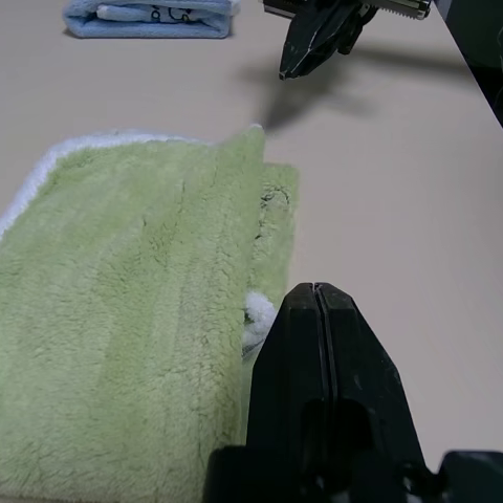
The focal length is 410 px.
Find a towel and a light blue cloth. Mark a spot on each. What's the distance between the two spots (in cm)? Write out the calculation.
Towel: at (99, 327), depth ≈ 17.7 cm
Light blue cloth: at (89, 18), depth ≈ 43.0 cm
Gap in the image plane ≈ 30.6 cm
Depth gap = 43.0 - 17.7 = 25.3 cm
Distance = √(gap in the image plane² + depth gap²) = √(30.6² + 25.3²) = 39.7 cm
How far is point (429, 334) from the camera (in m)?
0.209
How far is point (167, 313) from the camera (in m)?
0.179
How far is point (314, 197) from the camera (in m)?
0.275
